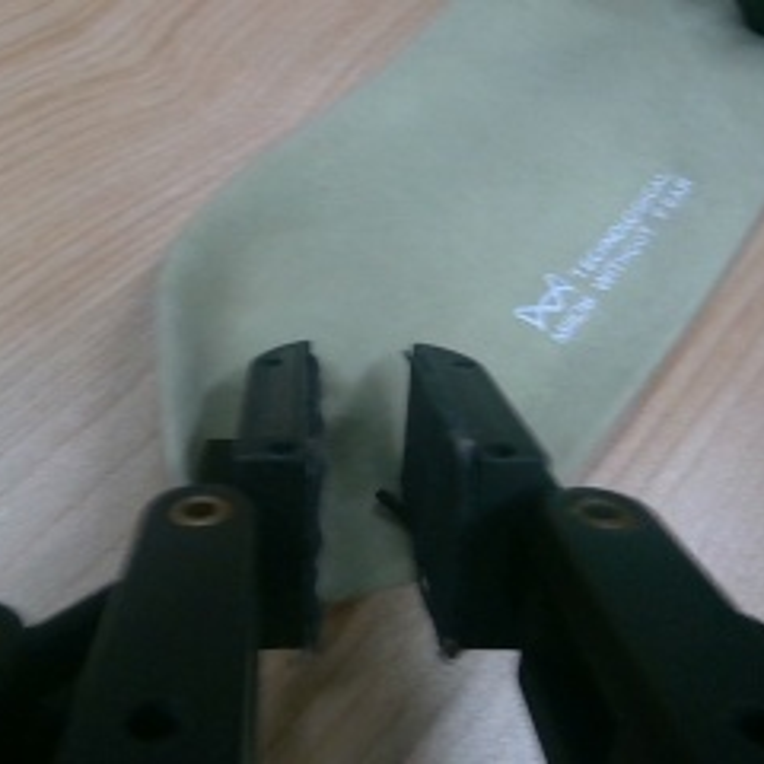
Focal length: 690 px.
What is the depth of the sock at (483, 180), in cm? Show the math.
Physical span: about 7.3 cm
Opposite edges: (367, 82), (672, 342)
Span in pixels = sqrt((672 - 367)^2 + (342 - 82)^2) = 401 px
Depth = focal length * physical span / span in pixels = 690 * 7.3 / 401 = 12.6 cm
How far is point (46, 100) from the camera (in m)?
0.14
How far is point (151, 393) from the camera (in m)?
0.11
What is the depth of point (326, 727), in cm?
9.9
